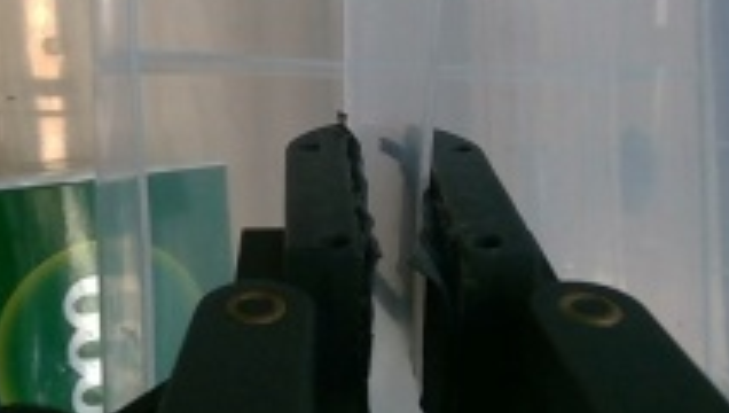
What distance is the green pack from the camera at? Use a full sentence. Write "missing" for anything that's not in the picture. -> The depth of the green pack is 17.1 cm.
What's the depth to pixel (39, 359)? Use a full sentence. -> The camera is separated from pixel (39, 359) by 17.2 cm.
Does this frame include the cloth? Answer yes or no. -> no
